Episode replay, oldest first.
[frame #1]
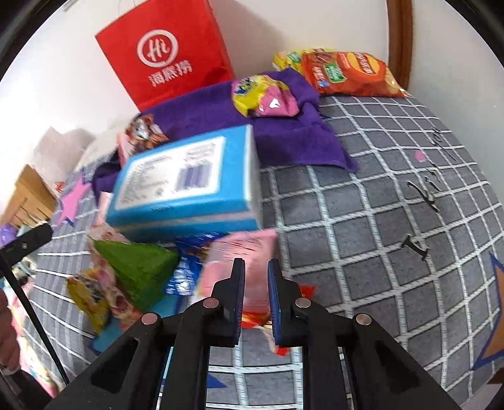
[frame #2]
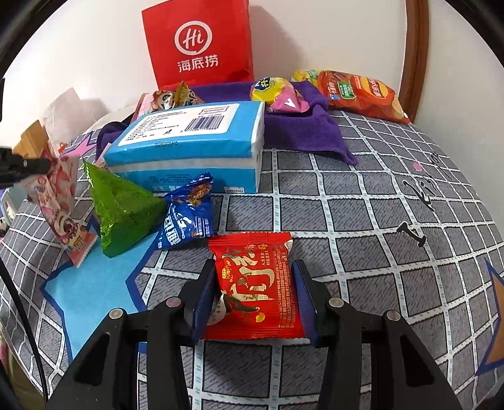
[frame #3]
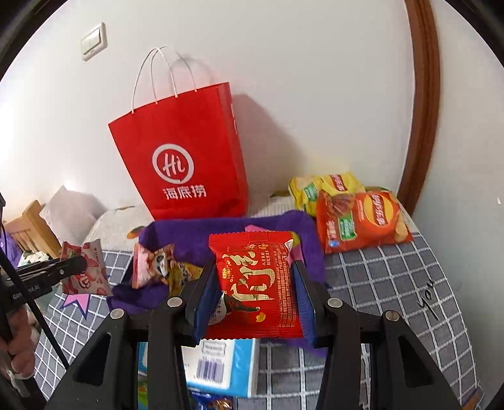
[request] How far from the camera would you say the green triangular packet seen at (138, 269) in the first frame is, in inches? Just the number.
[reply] 5.7
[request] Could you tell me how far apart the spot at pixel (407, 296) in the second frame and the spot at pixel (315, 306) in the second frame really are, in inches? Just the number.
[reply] 3.3
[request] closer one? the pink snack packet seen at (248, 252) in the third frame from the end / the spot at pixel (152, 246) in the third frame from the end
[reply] pink snack packet seen at (248, 252) in the third frame from the end
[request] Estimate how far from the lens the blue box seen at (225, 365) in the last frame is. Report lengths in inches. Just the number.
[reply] 6.2
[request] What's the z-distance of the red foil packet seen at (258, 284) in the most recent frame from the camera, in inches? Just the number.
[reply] 3.9
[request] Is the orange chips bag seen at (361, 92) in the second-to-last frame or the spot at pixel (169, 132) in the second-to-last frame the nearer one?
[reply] spot at pixel (169, 132) in the second-to-last frame
